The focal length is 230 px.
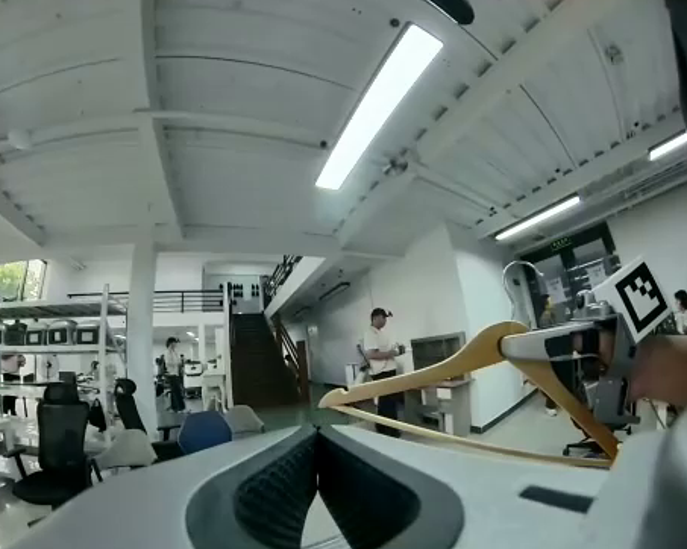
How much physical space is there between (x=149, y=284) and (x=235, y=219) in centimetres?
121.9

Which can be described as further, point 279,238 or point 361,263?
point 361,263

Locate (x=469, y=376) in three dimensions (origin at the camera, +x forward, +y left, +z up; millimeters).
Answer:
(2475, -1571, -1179)

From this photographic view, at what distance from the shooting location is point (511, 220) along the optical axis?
2.926m

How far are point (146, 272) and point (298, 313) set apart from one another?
334.8cm

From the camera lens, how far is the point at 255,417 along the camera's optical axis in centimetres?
179.9

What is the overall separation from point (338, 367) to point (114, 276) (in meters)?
6.514

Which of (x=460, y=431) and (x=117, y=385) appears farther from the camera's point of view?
(x=460, y=431)

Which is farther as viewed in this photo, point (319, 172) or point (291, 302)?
point (291, 302)

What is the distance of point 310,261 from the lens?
149.97 inches

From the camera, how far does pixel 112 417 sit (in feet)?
3.560

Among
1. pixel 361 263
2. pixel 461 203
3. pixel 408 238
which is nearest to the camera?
pixel 461 203

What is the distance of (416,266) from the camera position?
3.467 meters

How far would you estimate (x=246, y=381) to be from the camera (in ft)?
13.414

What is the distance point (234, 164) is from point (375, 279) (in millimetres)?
3079

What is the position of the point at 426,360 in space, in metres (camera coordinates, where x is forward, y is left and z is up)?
(3.000, -1.193, -1.158)

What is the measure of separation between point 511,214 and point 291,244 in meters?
2.950

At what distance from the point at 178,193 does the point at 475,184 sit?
3.109m

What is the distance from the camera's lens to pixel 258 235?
9.043 ft

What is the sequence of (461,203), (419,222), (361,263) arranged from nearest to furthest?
1. (461,203)
2. (419,222)
3. (361,263)

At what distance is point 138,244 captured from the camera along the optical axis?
6.509ft

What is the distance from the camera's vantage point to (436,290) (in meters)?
3.132

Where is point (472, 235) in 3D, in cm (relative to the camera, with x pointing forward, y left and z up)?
(338.8, -196.4, 63.2)
